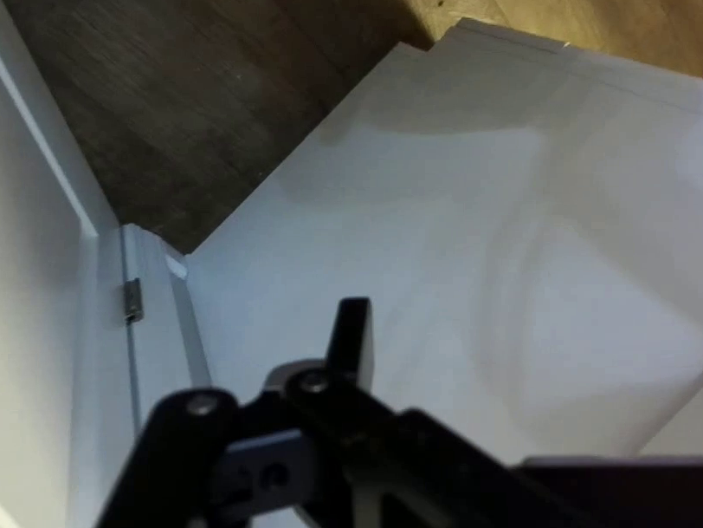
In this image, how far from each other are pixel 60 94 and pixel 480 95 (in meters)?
0.641

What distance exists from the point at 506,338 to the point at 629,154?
225 mm

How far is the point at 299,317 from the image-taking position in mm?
847

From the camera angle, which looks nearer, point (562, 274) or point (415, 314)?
point (562, 274)

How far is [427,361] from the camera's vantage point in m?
0.640

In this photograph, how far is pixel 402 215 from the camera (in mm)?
825

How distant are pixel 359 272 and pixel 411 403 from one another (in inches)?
9.28

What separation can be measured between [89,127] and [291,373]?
41.55 inches

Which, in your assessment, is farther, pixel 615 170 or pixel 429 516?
pixel 615 170

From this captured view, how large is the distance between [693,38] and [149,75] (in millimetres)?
1159

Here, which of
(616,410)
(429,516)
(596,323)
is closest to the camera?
(429,516)

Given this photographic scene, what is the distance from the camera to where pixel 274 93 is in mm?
1133

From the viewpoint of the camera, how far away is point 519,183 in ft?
2.306

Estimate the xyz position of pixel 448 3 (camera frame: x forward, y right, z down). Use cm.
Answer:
(115.4, 17.8, -48.0)

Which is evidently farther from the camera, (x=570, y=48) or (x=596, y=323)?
(x=570, y=48)

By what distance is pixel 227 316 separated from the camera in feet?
3.206

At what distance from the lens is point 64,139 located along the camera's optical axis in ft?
3.216

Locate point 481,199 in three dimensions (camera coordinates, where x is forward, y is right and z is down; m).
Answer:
(0.731, 0.153, -0.075)

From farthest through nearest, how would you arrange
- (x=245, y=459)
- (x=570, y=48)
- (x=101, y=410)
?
1. (x=570, y=48)
2. (x=101, y=410)
3. (x=245, y=459)

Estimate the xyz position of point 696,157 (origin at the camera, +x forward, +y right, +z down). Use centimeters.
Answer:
(54.9, 31.6, -9.8)

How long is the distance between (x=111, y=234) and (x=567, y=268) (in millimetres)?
749

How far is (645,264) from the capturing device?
52.5cm

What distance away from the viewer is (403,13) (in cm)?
113.7
